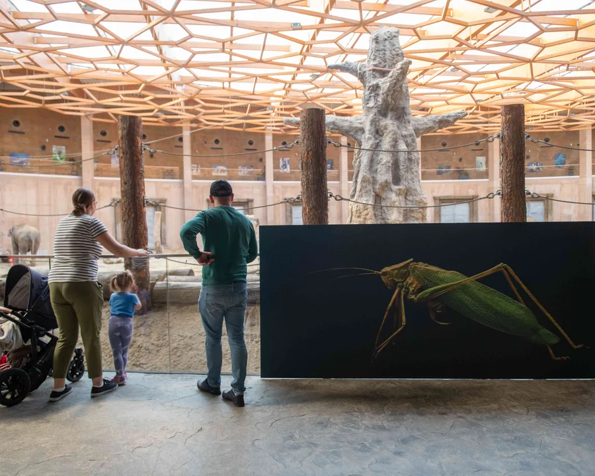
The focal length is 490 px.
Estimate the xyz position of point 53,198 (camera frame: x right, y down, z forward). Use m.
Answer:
(-11.41, -1.84, 22.80)

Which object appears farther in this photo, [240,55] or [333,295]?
[240,55]

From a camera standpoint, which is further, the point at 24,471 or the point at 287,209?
the point at 287,209

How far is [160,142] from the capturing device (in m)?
26.8

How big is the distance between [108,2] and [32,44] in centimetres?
375

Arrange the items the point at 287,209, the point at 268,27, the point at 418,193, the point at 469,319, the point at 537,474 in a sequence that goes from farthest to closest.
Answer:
the point at 287,209
the point at 268,27
the point at 418,193
the point at 469,319
the point at 537,474

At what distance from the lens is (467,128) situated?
28750mm

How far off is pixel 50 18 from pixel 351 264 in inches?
531

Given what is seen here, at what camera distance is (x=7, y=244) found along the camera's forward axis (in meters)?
21.8

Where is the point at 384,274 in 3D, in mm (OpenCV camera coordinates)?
(698, 289, 3920)

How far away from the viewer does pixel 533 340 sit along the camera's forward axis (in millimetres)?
3906

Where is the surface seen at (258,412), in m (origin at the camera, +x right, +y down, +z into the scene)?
(-0.27, 1.20, 3.35)

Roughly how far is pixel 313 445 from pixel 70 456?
1.36 m

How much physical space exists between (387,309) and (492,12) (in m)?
12.6

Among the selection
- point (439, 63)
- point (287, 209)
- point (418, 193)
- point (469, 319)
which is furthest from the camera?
point (287, 209)

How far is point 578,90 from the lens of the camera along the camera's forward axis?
20.8m

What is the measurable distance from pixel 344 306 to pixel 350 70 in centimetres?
715

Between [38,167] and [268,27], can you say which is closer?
[268,27]

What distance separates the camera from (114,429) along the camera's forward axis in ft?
10.1

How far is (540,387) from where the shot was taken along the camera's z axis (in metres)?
3.79

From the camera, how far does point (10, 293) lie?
3863 mm

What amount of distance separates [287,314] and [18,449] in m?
2.01

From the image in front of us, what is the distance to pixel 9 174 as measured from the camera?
71.2 ft
